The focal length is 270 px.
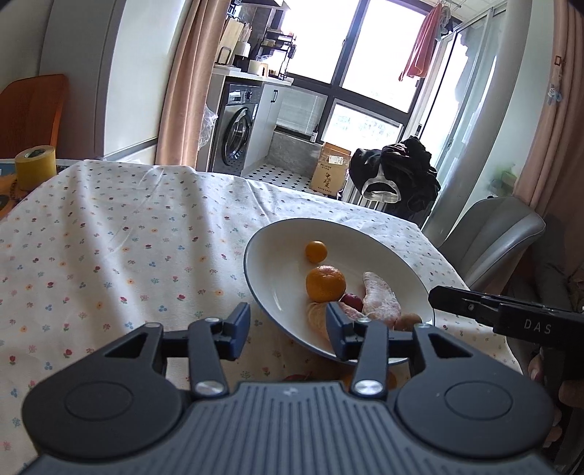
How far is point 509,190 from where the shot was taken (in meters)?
0.977

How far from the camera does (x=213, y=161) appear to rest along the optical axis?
1.616 meters

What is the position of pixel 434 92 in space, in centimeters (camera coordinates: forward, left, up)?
(170.8, -117.4, 121.6)

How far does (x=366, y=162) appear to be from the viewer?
115.5cm

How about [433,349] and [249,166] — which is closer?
[433,349]

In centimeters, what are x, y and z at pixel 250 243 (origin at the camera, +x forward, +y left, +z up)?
(25.7, 3.7, 0.0)

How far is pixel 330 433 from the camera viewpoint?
1.77 inches

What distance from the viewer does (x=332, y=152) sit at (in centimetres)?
233.8

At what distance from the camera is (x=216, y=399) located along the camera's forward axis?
0.054 metres

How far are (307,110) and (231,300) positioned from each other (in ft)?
9.071

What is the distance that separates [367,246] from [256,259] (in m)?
0.155

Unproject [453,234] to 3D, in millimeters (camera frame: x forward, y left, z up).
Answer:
(1133, -791, 45)

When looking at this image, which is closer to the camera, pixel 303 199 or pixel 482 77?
pixel 303 199

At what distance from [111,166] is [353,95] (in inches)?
100.72

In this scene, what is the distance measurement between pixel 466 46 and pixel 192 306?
2.473 m

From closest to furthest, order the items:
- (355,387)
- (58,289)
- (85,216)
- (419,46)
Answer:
1. (355,387)
2. (58,289)
3. (85,216)
4. (419,46)

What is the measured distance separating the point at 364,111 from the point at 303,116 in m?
0.645

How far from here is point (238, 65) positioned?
1630 millimetres

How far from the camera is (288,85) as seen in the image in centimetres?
230.3

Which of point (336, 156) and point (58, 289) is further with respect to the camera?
point (336, 156)

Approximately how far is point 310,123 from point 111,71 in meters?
2.319

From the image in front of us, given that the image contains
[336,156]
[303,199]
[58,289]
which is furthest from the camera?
[336,156]

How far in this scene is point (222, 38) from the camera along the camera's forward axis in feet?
3.951
